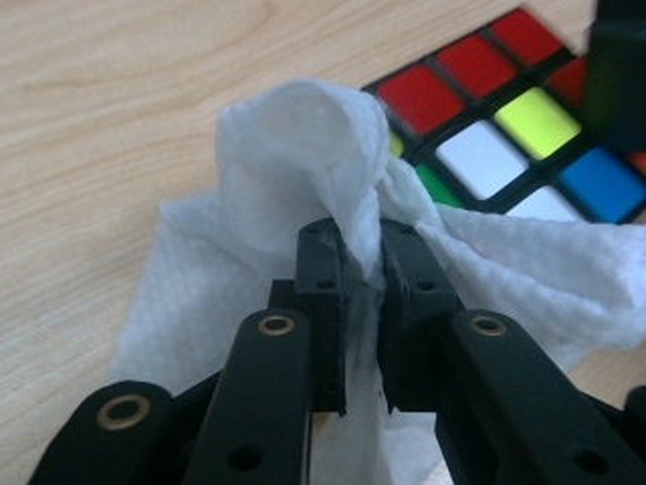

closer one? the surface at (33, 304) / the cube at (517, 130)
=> The cube at (517, 130) is in front.
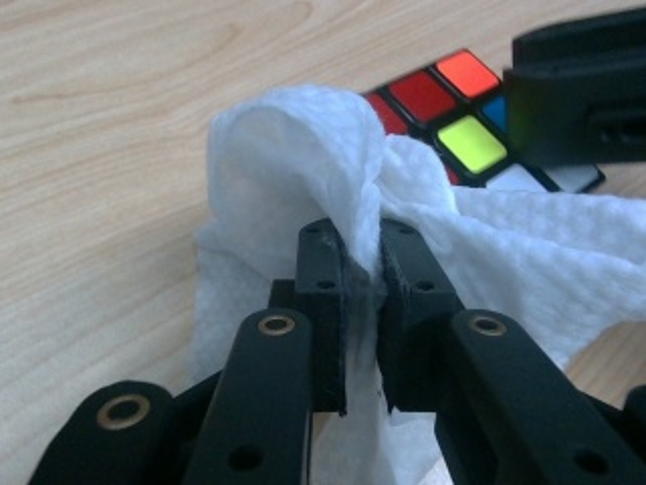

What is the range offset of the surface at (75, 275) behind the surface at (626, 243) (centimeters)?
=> By about 5.3 cm.
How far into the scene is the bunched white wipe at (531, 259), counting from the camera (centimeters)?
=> Somewhere near 8.1 cm.
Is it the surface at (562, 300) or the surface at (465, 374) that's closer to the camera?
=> Going with the surface at (465, 374).
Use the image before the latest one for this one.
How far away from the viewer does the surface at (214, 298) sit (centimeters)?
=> Roughly 10.8 cm from the viewpoint.
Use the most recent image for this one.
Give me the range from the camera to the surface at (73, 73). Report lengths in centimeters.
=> The surface at (73, 73) sits about 17.4 cm away.
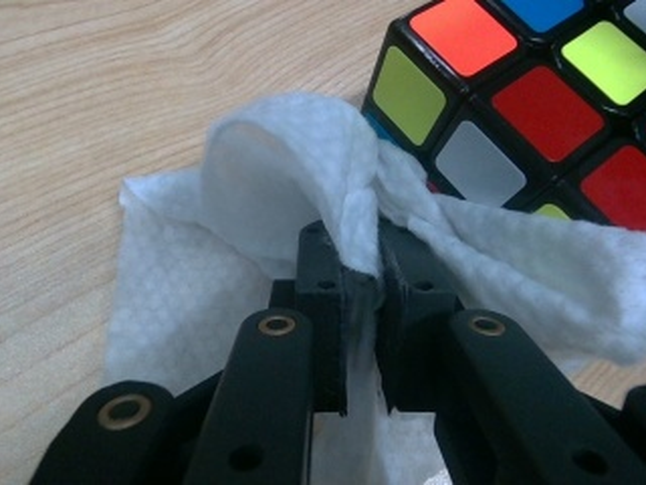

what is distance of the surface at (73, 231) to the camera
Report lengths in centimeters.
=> I'd say 10.9 cm.
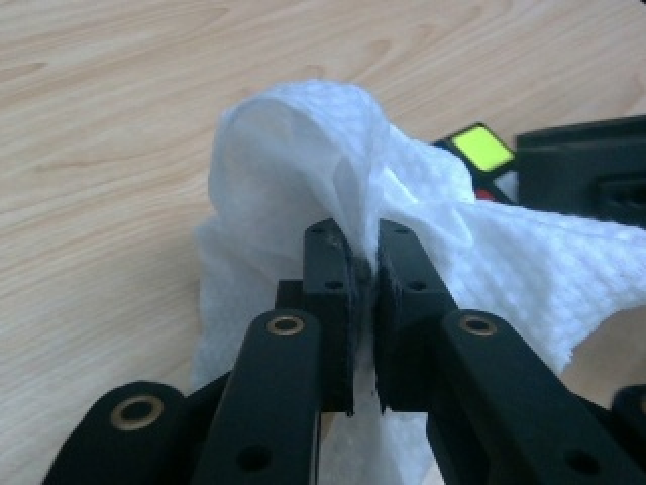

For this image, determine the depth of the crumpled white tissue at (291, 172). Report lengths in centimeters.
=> 8.8 cm or so.
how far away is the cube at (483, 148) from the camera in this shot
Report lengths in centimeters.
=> Roughly 13.5 cm from the viewpoint.
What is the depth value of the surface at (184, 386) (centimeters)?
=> It's 13.4 cm away.
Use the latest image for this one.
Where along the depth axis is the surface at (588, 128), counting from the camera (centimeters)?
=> Depth: 12.8 cm.
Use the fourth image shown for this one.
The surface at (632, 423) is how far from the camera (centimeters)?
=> Its depth is about 5.4 cm.
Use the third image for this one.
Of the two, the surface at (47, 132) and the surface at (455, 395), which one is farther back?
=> Probably the surface at (47, 132).
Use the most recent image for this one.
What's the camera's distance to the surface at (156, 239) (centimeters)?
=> Roughly 16.3 cm.
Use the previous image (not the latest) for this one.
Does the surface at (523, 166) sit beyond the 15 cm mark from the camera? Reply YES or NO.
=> NO
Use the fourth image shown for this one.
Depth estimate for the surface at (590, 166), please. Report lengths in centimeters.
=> Approximately 10.7 cm.
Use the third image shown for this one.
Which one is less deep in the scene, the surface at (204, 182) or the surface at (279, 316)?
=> The surface at (279, 316) is closer to the camera.
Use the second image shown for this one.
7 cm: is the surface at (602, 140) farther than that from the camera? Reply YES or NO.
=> YES
